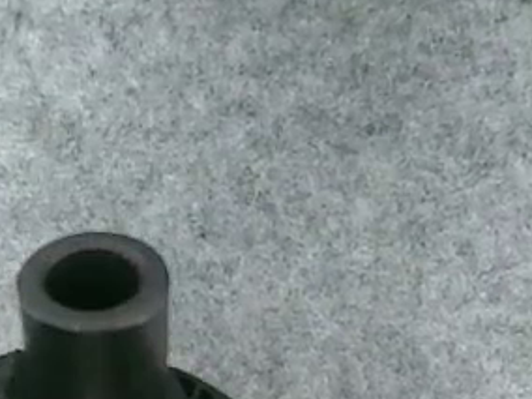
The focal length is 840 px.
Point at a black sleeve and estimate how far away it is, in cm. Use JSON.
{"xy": [90, 362], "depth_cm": 11.3}
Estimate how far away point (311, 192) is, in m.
0.249
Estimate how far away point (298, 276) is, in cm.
25.2
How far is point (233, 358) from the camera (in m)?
0.255
